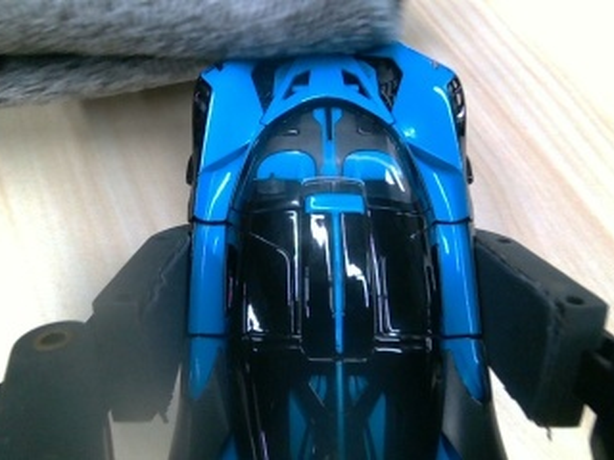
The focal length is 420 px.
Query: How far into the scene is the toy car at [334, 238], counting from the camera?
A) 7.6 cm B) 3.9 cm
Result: A
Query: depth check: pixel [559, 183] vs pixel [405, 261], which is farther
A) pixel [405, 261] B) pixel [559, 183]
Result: B
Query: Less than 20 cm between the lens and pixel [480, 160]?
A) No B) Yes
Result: B
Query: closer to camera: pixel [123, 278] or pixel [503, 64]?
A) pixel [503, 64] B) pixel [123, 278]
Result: B
